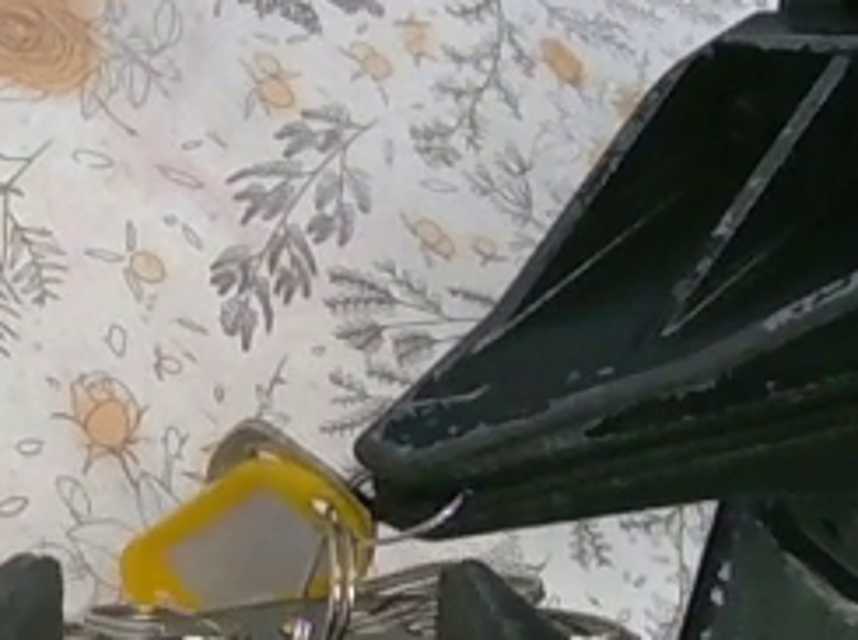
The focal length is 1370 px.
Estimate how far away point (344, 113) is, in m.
0.41
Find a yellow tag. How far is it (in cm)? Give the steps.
Location: (239, 543)
Edge pixels: (235, 467), (254, 598)
Apparent size = sqrt((254 - 235)^2 + (598 - 467)^2) = 132 px
True size ≈ 1.8 cm
Distance from the camera = focal length * true size / apparent size = 1370 * 1.8 / 132 = 18.7 cm
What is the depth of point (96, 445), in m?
0.30
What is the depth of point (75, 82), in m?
0.35
